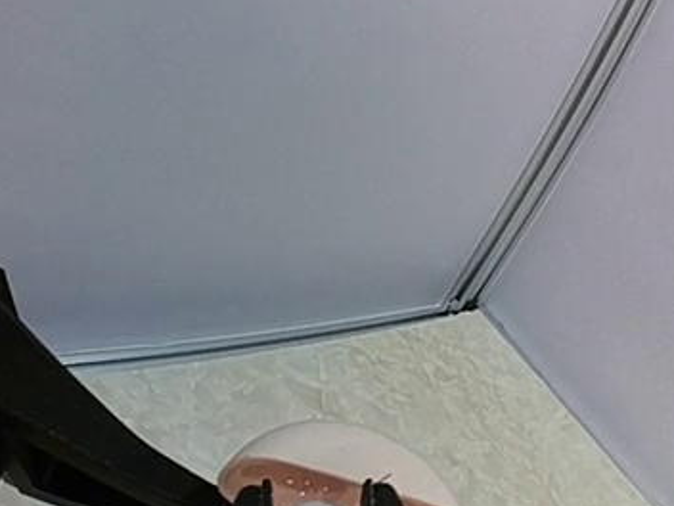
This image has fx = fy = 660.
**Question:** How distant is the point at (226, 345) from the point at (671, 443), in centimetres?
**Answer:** 48.2 cm.

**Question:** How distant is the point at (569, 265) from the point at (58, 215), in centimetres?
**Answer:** 55.3 cm.

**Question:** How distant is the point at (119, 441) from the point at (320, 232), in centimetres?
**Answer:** 50.5 cm.

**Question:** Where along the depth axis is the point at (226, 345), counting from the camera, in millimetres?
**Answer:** 615 mm.

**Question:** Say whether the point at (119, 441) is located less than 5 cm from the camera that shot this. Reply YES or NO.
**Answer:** NO.

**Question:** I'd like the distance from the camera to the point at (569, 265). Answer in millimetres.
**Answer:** 730 mm.

